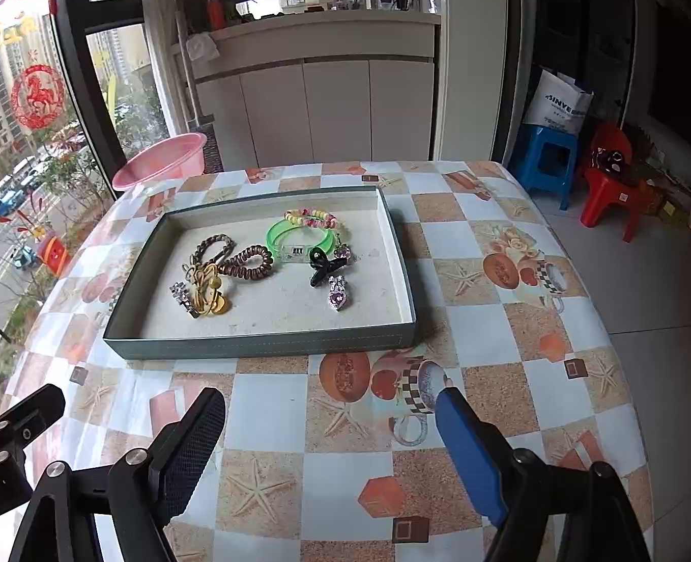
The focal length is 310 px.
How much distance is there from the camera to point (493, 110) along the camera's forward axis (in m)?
1.123

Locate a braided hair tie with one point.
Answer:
(213, 246)

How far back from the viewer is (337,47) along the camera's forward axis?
41.82 inches

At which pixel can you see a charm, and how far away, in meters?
(207, 288), 0.312 meters

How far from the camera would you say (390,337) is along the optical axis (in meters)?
0.245

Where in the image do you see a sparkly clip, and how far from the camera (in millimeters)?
[182, 296], 296 millimeters

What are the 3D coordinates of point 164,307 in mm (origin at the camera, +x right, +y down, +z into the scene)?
(-196, 25, 299)

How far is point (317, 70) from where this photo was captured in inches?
45.27

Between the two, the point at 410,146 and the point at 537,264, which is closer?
the point at 537,264

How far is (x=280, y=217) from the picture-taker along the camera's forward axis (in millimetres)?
396

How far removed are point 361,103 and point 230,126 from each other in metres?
0.631

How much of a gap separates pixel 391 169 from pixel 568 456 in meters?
0.452

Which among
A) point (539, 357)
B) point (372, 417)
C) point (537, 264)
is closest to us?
point (372, 417)

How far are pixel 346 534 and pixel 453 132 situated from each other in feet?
4.745

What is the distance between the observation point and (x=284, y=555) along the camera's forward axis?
14.6cm

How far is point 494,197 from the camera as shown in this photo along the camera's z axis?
0.418 metres

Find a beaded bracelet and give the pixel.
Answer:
(315, 216)

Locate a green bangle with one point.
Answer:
(298, 239)

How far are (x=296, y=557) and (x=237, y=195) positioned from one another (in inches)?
18.04

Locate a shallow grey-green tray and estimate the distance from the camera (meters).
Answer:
(261,344), 0.241 meters

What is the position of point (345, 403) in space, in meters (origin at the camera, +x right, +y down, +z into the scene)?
(0.000, 0.094, 0.228)

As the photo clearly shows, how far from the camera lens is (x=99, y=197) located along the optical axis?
38.70 inches

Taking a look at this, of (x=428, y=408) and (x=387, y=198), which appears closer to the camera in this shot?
(x=428, y=408)
